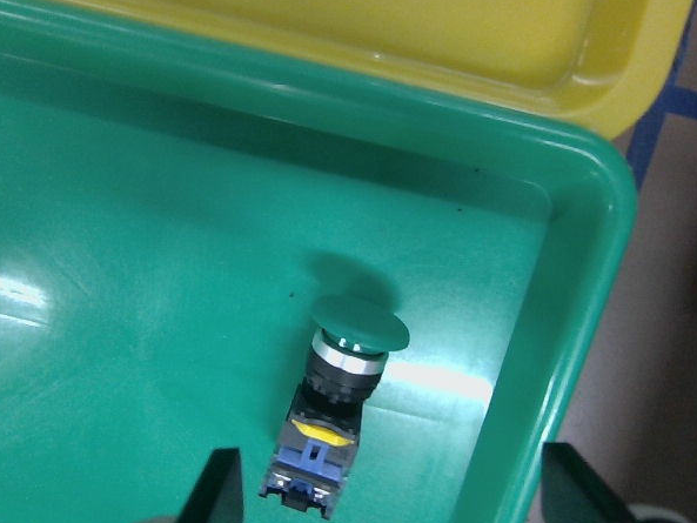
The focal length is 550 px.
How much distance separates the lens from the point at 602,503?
11.9cm

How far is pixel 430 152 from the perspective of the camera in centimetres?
20.8

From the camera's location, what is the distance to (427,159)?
0.697 feet

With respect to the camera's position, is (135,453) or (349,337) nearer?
(349,337)

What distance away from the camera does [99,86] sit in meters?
0.215

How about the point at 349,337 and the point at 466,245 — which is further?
the point at 466,245

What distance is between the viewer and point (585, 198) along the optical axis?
0.195m

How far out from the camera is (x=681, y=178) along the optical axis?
0.217m

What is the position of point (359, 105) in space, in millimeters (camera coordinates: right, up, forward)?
(4, 53, 186)

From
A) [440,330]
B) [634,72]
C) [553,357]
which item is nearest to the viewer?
[634,72]

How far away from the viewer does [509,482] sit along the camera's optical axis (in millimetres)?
215

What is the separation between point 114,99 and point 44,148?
36mm

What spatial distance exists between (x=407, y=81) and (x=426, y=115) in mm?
14

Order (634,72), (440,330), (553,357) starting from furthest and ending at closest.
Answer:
(440,330)
(553,357)
(634,72)

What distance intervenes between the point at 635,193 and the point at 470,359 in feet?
0.294

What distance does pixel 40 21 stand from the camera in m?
0.184

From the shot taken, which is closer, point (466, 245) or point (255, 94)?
point (255, 94)

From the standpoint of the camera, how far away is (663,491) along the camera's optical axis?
0.238 meters

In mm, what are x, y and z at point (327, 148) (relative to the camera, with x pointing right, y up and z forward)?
(-8, 44, 214)

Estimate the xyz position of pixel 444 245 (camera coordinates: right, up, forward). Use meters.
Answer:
(0.039, 0.007, 0.220)

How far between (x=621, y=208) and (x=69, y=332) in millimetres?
224

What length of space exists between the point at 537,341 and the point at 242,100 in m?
0.144

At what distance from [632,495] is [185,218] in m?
0.228
